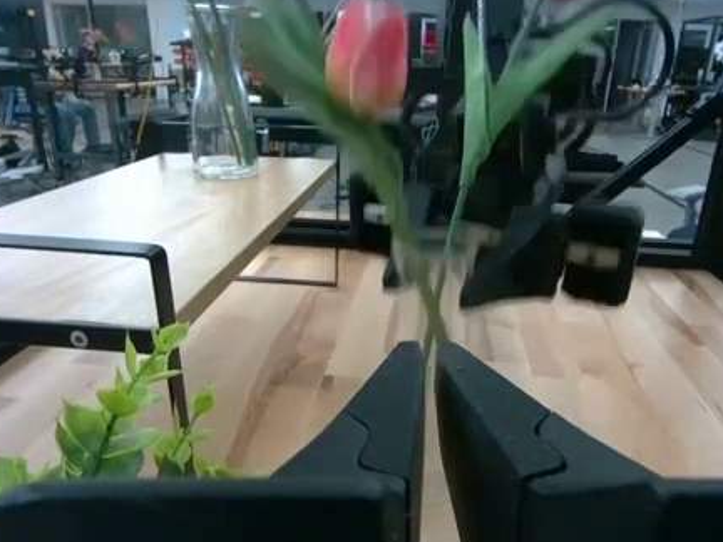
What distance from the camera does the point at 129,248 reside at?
0.224 metres

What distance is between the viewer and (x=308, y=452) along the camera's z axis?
64 millimetres

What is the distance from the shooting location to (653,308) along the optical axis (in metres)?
0.629

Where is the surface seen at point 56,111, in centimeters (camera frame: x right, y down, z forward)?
(-200.8, -105.3, 361.7)

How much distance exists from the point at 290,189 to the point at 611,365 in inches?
13.56

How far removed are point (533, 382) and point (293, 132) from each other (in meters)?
0.801

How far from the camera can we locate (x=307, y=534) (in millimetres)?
35

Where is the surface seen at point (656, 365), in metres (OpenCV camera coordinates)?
(0.286, 0.091, 0.512)

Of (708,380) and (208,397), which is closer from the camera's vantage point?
(208,397)

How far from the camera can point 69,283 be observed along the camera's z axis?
0.276m

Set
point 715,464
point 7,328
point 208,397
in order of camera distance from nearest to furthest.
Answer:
point 208,397 → point 7,328 → point 715,464

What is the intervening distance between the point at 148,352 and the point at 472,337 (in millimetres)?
387

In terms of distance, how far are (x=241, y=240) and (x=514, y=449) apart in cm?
31.1

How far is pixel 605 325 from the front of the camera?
59.1cm

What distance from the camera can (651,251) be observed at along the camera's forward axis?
771 millimetres

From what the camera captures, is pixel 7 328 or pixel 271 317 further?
pixel 271 317

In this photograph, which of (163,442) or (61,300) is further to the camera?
(61,300)

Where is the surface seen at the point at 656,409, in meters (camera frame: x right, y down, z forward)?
(0.248, 0.116, 0.444)

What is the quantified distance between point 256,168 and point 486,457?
1.691 feet

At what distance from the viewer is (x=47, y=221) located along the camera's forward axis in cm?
38.4

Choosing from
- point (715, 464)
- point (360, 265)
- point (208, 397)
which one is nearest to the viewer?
point (208, 397)

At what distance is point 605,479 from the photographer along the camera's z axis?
5.5 cm

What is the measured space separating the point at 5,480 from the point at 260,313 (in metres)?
0.466
